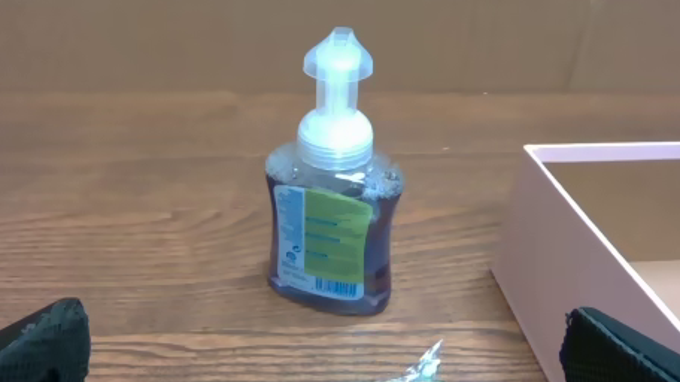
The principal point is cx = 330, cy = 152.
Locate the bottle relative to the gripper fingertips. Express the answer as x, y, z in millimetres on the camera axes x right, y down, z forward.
4, -16, 166
